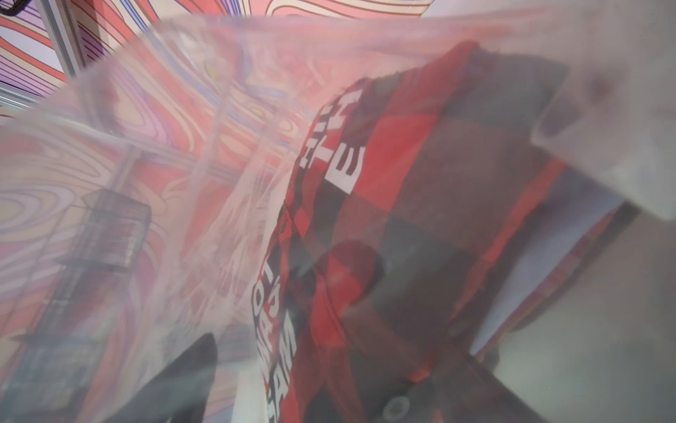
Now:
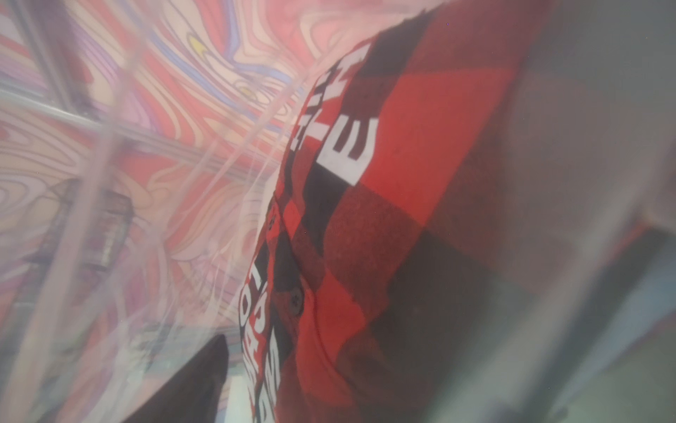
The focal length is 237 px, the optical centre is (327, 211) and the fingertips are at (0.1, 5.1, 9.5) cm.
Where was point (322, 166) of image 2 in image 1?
[328, 181]
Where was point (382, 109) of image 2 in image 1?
[368, 141]
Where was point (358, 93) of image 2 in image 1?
[353, 127]
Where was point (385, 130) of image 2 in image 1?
[369, 156]
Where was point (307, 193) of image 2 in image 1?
[316, 202]
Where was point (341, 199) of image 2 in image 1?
[342, 205]
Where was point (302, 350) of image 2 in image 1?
[316, 319]
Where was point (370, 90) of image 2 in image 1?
[361, 125]
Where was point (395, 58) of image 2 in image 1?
[378, 104]
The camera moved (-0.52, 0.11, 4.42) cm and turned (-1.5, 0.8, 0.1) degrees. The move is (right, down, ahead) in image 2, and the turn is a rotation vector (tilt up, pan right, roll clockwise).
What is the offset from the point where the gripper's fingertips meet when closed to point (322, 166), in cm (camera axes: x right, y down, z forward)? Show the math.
Match in image 1: (328, 181)
Lens distortion: small, but non-square pixels can throw off triangulation
Estimated depth ≈ 13.0 cm
Right of the camera ≈ -0.3 cm
Down from the camera ≈ -2.3 cm
From the fingertips = (right, down, depth) - fingertips = (-0.3, -2.3, 13.0) - (0.1, 5.1, 9.5) = (-0.4, -7.4, 3.5) cm
Would closing now pinch that exact spot? no
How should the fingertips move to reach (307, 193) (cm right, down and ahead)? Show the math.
Match in image 1: (316, 202)
Lens distortion: small
Without the rotation = (316, 202) rotated by (1.5, -0.8, -0.1) degrees = (313, 196)
Shift in x = 313 - 307 = 6 px, too small to triangulate
Estimated depth ≈ 13.8 cm
Right of the camera = (x - centre x) × depth / focal length = (307 - 327) × 13.8 / 237 = -1.2 cm
Down from the camera = (y - centre y) × depth / focal length = (193 - 211) × 13.8 / 237 = -1.0 cm
From the fingertips = (right, down, depth) - fingertips = (-1.2, -1.0, 13.8) - (0.1, 5.1, 9.5) = (-1.3, -6.1, 4.3) cm
Would closing now pinch that exact spot? no
